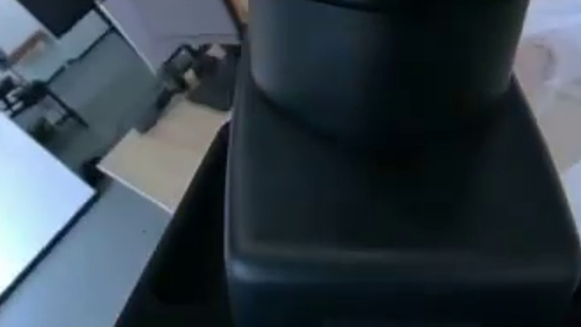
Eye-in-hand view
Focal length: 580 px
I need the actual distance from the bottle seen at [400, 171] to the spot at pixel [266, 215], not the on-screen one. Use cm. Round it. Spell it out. Two centimetres.
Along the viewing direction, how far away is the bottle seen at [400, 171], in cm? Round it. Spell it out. Seven centimetres.
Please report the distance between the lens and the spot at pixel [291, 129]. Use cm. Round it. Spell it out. Seven centimetres.
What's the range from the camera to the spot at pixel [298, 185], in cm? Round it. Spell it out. Seven centimetres.
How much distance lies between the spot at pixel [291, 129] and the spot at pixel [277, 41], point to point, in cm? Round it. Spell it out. One centimetre.
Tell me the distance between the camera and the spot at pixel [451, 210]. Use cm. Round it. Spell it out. Seven centimetres.
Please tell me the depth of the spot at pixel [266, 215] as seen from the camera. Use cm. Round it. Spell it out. Seven centimetres.
